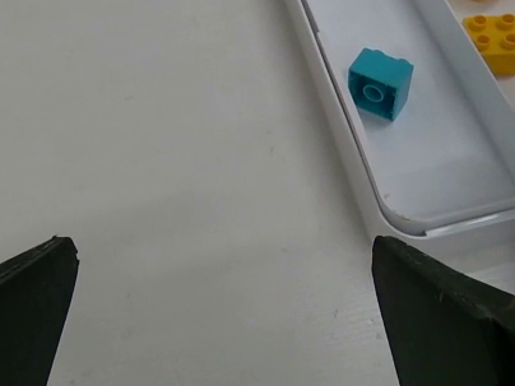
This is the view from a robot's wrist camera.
Tapping the white tray near 455,172 on its right edge sends it which way, away from the centre or toward the centre of the image? toward the centre
For someone behind the camera facing the same way, is the white tray near 455,172 on their right-hand side? yes
